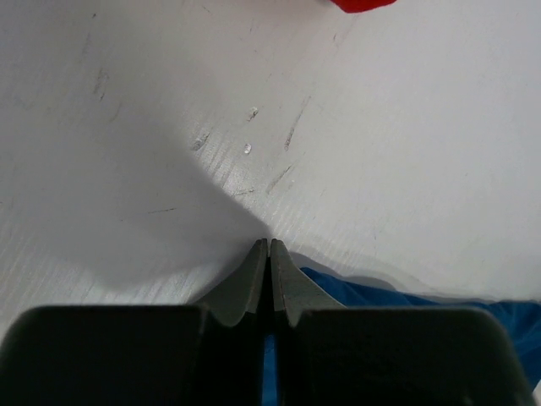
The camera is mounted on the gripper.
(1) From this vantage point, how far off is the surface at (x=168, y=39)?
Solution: 10.3 centimeters
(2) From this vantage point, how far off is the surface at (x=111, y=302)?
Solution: 12.7 centimeters
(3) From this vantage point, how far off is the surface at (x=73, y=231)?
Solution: 11.2 centimeters
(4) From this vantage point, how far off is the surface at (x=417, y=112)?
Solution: 16.5 centimeters
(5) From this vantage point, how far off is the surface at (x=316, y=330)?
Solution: 3.2 centimeters
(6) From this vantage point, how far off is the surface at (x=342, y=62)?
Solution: 13.5 centimeters
